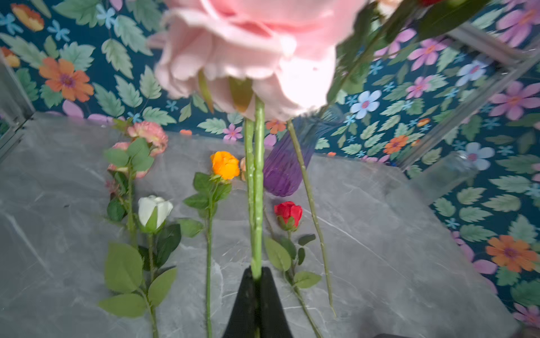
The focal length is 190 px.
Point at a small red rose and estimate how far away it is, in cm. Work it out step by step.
Position in the image: (287, 209)
Edges: (277, 215), (301, 215)
Span in the image = 301 - 277 = 24 px
Physical span ~ 5.4 cm
Distance = focal length * physical span / span in the image = 190 * 5.4 / 24 = 42.8 cm
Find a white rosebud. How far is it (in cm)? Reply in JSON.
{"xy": [152, 202], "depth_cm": 32.2}
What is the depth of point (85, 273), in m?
0.279
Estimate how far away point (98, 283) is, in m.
0.277
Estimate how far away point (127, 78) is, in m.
0.422
